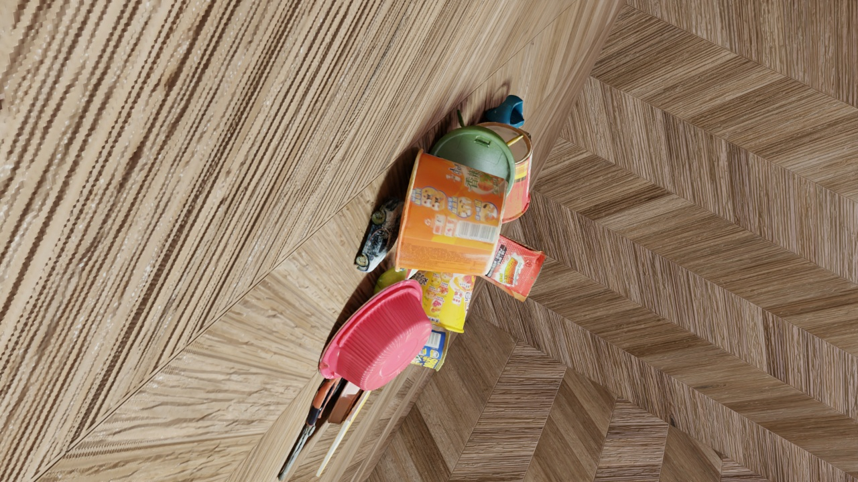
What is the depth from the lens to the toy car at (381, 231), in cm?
73.6
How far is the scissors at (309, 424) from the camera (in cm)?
94.7
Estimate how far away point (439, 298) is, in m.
1.090
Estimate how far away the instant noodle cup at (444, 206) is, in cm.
74.3
